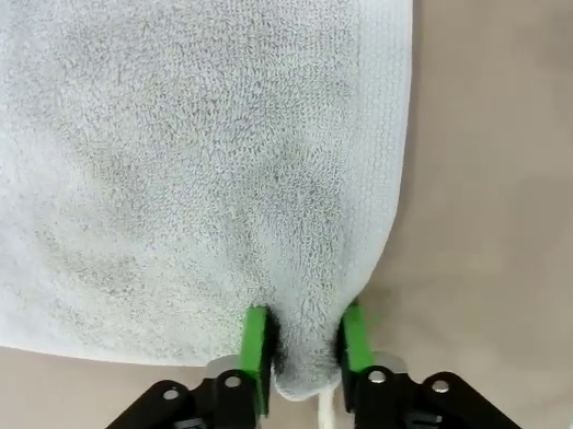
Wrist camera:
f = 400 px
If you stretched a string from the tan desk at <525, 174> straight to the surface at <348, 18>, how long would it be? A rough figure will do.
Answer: Approximately 85 mm
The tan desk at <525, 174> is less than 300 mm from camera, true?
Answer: Yes
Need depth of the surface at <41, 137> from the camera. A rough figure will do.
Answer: Approximately 139 mm
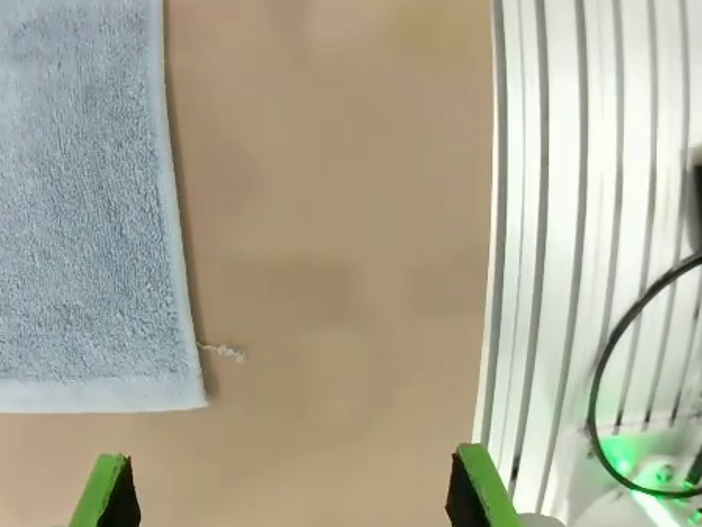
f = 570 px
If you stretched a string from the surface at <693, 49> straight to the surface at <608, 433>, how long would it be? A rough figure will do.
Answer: Approximately 312 mm
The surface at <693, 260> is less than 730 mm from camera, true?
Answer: Yes
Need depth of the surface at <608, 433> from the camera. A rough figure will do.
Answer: Approximately 430 mm
